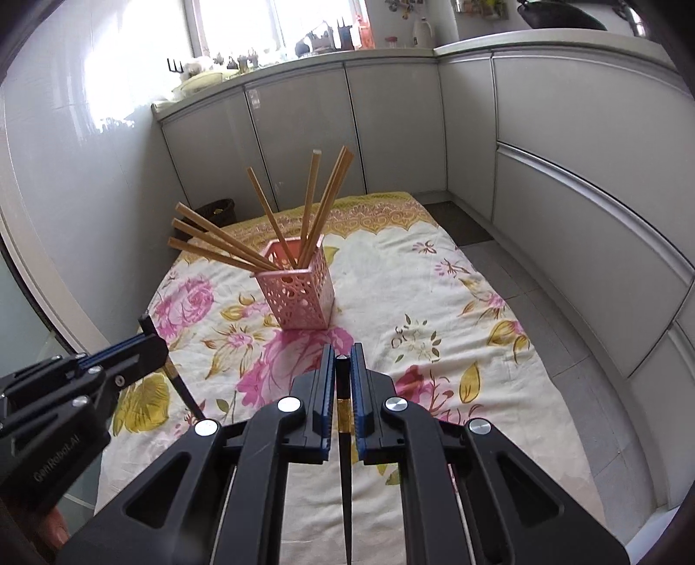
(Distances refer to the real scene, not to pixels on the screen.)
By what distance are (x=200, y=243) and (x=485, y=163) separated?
96.1 centimetres

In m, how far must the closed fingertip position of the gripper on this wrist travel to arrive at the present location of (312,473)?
0.161

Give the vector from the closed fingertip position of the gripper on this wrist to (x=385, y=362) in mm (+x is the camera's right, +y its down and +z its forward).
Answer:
(47, 48, 165)

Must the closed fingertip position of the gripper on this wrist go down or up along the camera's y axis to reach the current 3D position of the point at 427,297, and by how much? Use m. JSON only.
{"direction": "up", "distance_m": 0.023}

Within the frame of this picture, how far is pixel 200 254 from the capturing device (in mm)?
249

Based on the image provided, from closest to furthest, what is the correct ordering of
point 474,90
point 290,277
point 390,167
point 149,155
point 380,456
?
point 380,456
point 290,277
point 474,90
point 149,155
point 390,167

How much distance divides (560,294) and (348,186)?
0.939m

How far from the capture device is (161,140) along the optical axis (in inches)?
32.13

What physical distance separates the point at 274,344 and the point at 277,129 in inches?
36.68

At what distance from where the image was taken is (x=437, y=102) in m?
0.904

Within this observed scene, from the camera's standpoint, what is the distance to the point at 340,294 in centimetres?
39.7

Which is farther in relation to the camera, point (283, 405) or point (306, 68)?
point (306, 68)

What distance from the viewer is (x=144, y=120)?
0.679m

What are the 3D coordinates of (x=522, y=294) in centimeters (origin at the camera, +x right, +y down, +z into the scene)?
(57.3, 2.3, 71.6)

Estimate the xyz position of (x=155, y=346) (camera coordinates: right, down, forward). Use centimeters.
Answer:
(-10.0, 3.1, 11.5)

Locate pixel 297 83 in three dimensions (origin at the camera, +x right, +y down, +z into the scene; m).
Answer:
(-0.176, -0.794, 0.811)

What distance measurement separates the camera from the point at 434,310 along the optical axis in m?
0.339

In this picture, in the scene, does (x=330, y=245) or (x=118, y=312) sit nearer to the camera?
(x=330, y=245)

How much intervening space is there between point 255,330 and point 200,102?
1.010 metres

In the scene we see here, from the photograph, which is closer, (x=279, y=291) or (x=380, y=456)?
(x=380, y=456)

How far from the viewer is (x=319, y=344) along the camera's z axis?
1.094 feet

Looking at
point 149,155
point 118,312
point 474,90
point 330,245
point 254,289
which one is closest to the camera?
point 254,289

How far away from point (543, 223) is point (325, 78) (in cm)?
92.6

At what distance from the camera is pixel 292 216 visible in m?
0.617

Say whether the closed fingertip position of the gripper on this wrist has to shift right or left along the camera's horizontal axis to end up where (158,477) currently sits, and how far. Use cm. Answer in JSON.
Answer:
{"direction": "left", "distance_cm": 4.8}

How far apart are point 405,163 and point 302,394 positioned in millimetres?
1197

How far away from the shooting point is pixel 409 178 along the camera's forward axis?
1.137 meters
